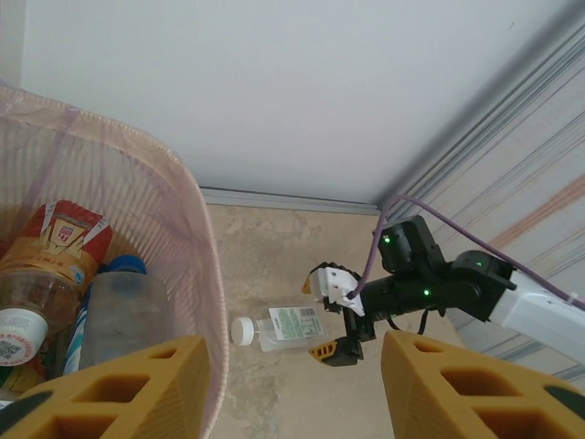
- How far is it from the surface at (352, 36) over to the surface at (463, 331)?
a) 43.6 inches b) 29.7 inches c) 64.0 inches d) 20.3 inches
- b) 29.7 inches
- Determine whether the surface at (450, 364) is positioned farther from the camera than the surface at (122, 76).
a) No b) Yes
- a) No
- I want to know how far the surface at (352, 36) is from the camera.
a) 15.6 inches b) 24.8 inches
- b) 24.8 inches
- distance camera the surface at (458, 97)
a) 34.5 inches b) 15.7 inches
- a) 34.5 inches
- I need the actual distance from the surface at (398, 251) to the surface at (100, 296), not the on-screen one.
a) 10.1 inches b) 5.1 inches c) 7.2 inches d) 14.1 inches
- d) 14.1 inches
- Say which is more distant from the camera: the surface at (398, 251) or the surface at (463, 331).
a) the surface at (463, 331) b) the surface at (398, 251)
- a) the surface at (463, 331)
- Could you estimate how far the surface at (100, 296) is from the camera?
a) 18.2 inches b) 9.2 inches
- b) 9.2 inches
